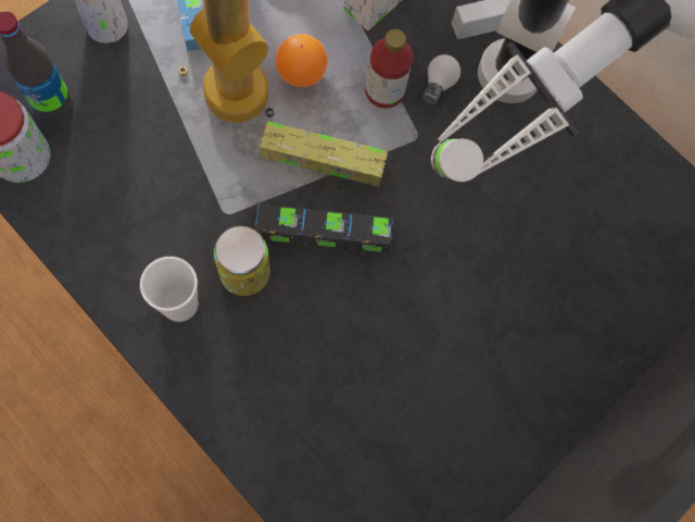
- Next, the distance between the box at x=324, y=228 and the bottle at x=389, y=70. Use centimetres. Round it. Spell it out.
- Twenty-six centimetres
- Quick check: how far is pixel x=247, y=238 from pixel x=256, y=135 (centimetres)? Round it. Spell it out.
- Twenty-four centimetres
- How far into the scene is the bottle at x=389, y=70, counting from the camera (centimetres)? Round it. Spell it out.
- One hundred twenty-one centimetres
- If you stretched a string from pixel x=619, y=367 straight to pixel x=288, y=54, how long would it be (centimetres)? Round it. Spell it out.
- Sixty-nine centimetres
